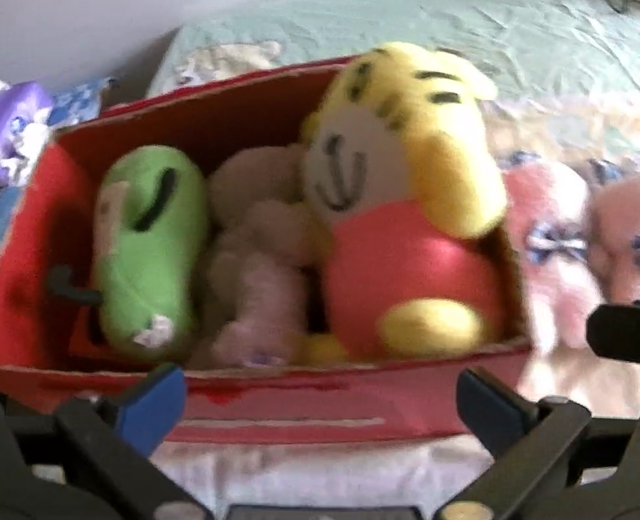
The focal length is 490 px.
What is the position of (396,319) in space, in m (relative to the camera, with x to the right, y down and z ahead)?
(0.028, 0.022, 0.179)

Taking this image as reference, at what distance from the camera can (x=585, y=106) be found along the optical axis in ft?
1.275

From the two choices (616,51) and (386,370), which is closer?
(386,370)

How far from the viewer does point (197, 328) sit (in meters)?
0.269

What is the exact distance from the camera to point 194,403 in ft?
0.696

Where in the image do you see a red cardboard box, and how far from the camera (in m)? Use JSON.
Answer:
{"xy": [245, 411], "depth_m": 0.222}

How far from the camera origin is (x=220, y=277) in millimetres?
268

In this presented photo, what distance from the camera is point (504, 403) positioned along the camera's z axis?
10.5cm

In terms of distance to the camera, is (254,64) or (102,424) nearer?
(102,424)

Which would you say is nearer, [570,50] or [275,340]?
[275,340]

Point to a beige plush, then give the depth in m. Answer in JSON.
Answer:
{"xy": [251, 263], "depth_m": 0.252}

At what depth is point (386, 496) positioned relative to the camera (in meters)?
0.259

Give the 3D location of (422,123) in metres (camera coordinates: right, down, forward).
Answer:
(0.043, -0.057, 0.197)

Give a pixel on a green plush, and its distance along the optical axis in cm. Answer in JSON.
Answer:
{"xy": [150, 244], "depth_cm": 25.5}

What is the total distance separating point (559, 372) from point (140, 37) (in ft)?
2.328

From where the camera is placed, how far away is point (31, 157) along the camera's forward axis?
535 millimetres

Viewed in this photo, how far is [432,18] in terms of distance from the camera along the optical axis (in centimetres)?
51.3

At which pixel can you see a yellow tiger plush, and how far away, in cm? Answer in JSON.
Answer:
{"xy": [403, 185], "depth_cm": 20.9}

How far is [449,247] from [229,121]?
0.596 ft

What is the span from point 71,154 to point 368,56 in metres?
0.245

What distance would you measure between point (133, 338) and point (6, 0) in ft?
2.250
